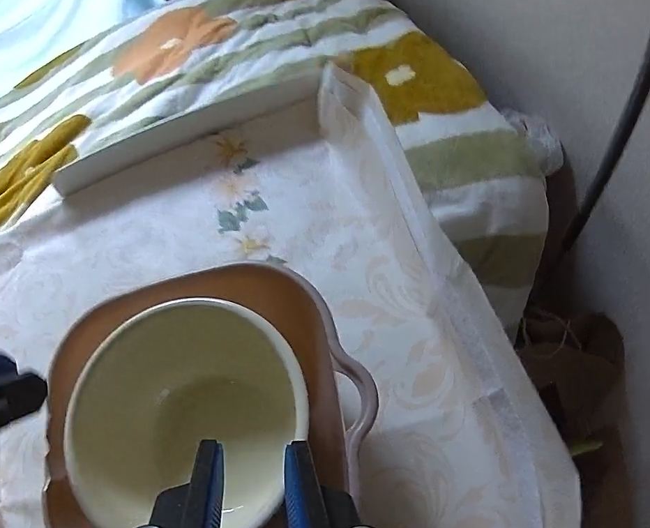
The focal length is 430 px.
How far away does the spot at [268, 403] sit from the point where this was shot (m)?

about 0.191 m

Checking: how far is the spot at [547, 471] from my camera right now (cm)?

about 14.2 cm

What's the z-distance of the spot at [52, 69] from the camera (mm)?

about 900 mm

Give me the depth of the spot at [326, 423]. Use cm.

about 14.5 cm

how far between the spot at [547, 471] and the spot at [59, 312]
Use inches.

about 12.6 in

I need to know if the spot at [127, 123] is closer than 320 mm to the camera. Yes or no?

no

